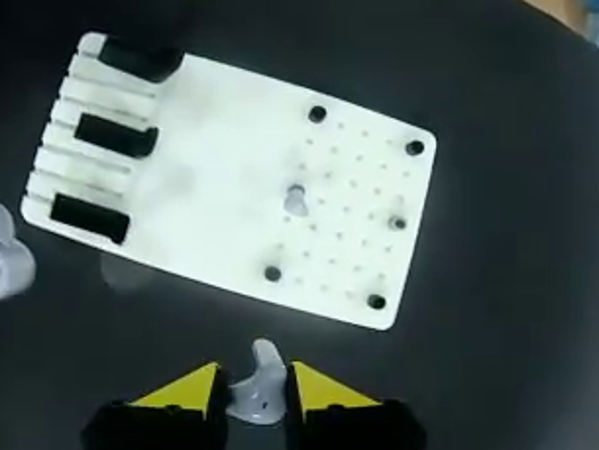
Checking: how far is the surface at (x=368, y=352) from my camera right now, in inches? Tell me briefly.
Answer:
Somewhere near 12 in.
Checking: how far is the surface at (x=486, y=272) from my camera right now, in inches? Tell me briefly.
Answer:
Somewhere near 13 in.
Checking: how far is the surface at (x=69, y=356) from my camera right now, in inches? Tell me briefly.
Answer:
Somewhere near 11 in.
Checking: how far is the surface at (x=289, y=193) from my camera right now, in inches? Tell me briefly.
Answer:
Somewhere near 11 in.
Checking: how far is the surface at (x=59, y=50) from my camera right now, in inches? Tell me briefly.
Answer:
Somewhere near 11 in.
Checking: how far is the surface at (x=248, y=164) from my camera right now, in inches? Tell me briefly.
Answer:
Somewhere near 12 in.
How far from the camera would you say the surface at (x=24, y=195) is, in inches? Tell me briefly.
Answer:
11 in from the camera.
